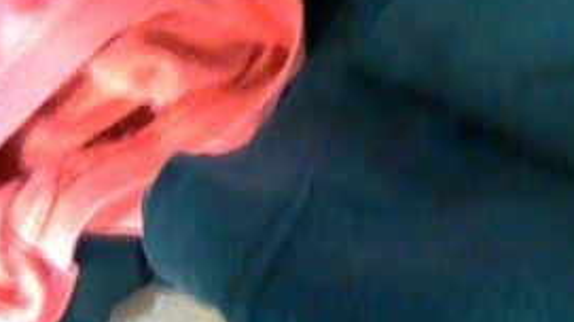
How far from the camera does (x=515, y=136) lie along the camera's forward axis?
29.0 centimetres

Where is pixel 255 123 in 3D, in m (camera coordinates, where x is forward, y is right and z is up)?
(0.277, -0.012, 0.015)

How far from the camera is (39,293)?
0.972 ft

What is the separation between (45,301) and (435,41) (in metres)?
0.199

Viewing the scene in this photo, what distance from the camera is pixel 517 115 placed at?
290mm

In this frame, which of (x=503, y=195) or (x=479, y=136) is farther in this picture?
(x=479, y=136)

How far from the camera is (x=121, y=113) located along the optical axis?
286 millimetres

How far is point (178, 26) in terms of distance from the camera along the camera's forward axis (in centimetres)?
27.8

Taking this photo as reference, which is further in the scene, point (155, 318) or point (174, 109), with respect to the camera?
point (155, 318)

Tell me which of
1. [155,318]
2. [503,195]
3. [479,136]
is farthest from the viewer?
[155,318]

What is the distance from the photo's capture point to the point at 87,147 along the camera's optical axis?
284 mm

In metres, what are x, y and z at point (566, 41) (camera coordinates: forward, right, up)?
(0.290, 0.122, 0.052)

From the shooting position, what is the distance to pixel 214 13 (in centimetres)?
27.2

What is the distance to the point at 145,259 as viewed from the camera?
301 millimetres

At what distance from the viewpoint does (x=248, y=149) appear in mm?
266

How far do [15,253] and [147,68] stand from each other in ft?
0.296

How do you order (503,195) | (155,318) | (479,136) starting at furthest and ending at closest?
(155,318) → (479,136) → (503,195)

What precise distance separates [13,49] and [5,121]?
2.9 centimetres

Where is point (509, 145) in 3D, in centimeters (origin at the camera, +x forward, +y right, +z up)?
(29.0, 9.6, 0.7)

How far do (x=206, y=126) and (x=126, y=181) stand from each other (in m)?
0.037

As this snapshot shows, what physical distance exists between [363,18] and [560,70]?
0.292 ft
